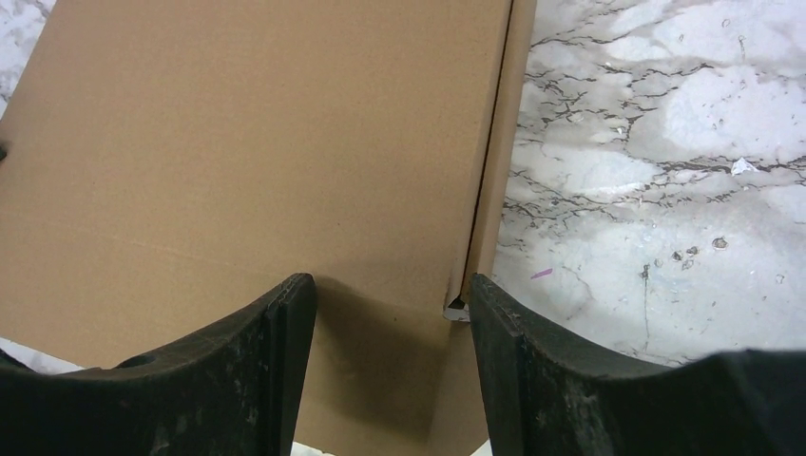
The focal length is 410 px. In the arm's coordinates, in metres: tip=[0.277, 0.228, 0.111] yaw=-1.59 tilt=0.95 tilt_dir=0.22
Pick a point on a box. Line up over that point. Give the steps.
Box: at (253, 142)
Where the gripper would land: (391, 282)
Offset right in the image ~ -0.059 m
Offset up in the image ~ 0.057 m
Image right, in the arm's axes = (cos(yaw), sin(yaw)) = (cos(-1.59), sin(-1.59)) = (-0.019, -1.000)
Image up, in the arm's axes = (-sin(yaw), cos(yaw)) = (1.000, -0.019)
Move = offset right * image right + offset up * image up = -0.059 * (-0.019, -1.000) + 0.057 * (1.000, -0.019) = (0.058, 0.058) m
New position = tip + move = (0.277, 0.228) + (0.058, 0.058) = (0.335, 0.286) m
Length of the move = sqrt(0.058**2 + 0.058**2) = 0.082 m
Already lined up (within 0.02 m)? 0.082 >= 0.02, so no
